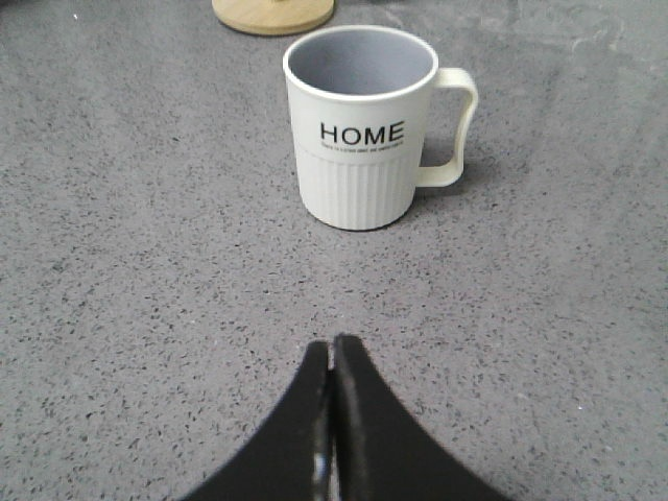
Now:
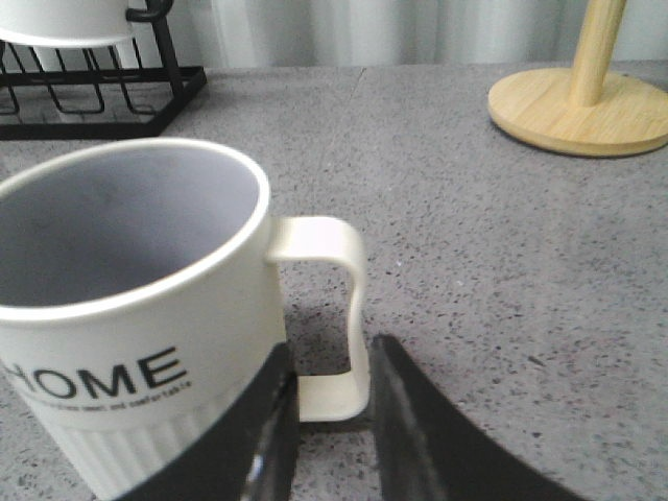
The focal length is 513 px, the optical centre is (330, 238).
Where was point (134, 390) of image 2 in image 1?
moved
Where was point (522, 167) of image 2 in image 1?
[222, 44]
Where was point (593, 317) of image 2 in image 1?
[215, 121]
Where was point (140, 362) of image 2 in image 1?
moved
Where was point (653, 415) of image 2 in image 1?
[218, 157]
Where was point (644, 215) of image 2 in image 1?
[276, 70]
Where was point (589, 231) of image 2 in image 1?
[239, 79]
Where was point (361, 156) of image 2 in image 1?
[119, 38]
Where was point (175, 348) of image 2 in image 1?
moved
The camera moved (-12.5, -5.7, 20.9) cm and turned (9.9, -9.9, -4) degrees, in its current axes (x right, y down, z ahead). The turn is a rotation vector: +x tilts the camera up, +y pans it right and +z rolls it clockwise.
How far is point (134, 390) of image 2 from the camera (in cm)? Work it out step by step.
Match in image 1: it moved, so can't triangulate
Depth ≈ 11.9 cm
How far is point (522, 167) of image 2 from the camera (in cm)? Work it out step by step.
Match in image 1: (222, 44)
Lens distortion: small
Corrected for the turn = (222, 44) rotated by (-9.9, 9.9, 4) degrees = (325, 139)
Disparity in x = 325 − 522 = -197 px
Pixels from centre = 325 − 330 = -5 px
Depth = (focal length × move right − pixels from centre × move ahead) ÷ disparity = (513 × (-12.5) − (-5) × 20.9) ÷ (-197) = (-6412.5 − (-104.5)) ÷ (-197) = -6308 ÷ (-197) = 32.0 cm
